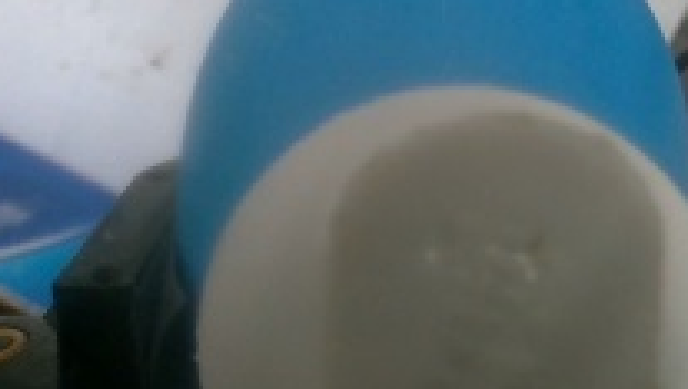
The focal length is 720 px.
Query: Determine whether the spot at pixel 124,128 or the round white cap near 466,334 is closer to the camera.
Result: Looks like the round white cap near 466,334.
